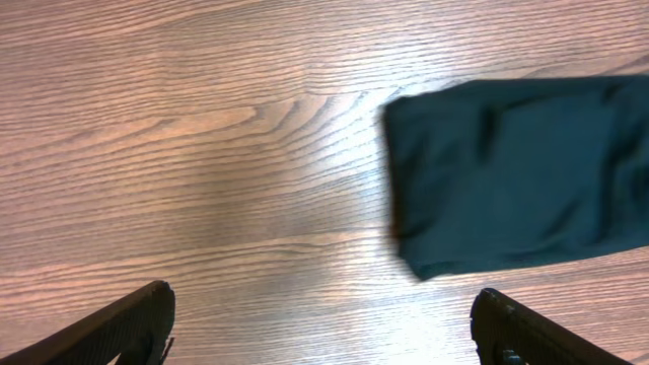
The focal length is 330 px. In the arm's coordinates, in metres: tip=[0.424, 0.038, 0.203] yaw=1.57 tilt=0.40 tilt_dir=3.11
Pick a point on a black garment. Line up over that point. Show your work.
Black garment: at (519, 152)
Where the gripper would land: (321, 206)
Offset right in the image ≈ 0.179 m
Offset up in the image ≈ 0.051 m
Image right, in the arm's axes = (cos(yaw), sin(yaw)) = (cos(1.57), sin(1.57)) = (0.001, 1.000)
Image up, in the arm's axes = (-sin(yaw), cos(yaw)) = (-1.000, 0.001)
Move = offset right · image right + offset up · image up = 0.179 · (0.001, 1.000) + 0.051 · (-1.000, 0.001) = (-0.051, 0.179) m
New position = tip + move = (0.424, 0.038) + (-0.051, 0.179) = (0.373, 0.217) m
Length of the move = √((-0.051)² + 0.179²) = 0.186 m
Lined up before moving (within 0.02 m)? 0.186 ≥ 0.02, so no
